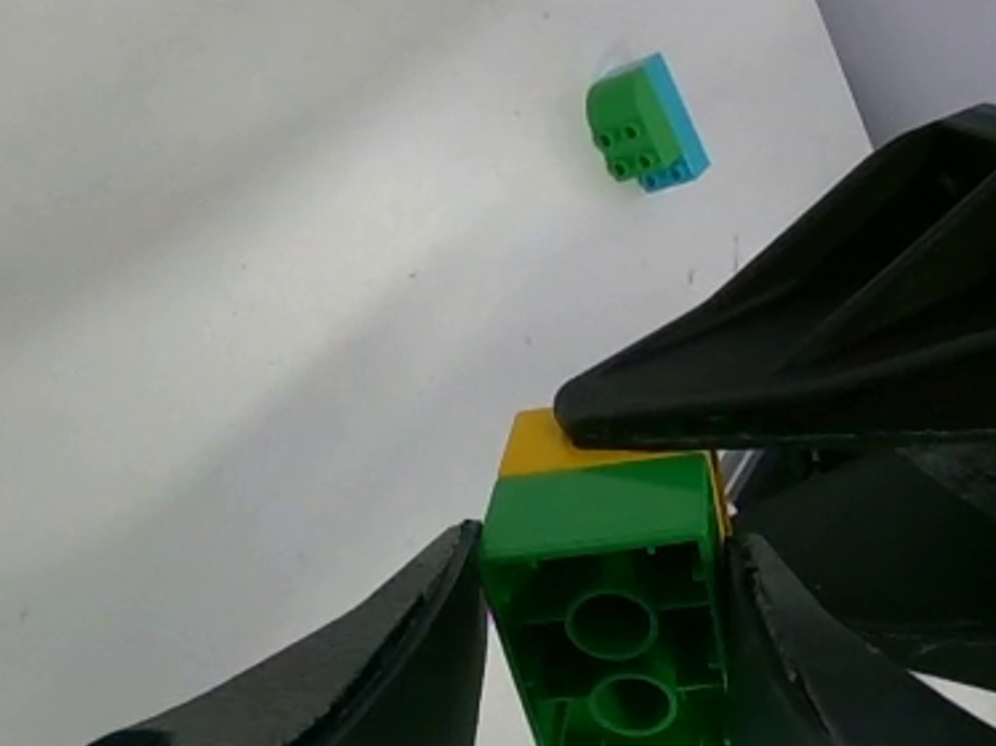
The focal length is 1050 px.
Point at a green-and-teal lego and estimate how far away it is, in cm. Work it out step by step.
Position in the image: (651, 126)
Edge pixels: (615, 69), (670, 187)
Apparent span = sqrt((670 - 615)^2 + (187 - 69)^2) = 130 px
True span: about 6.5 cm
Distance from the camera = focal length * true span / apparent span = 1050 * 6.5 / 130 = 52.5 cm
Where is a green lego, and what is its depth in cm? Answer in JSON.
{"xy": [611, 672], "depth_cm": 14.9}
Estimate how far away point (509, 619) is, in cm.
14.4
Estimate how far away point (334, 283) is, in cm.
39.5
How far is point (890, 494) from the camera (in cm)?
18.4
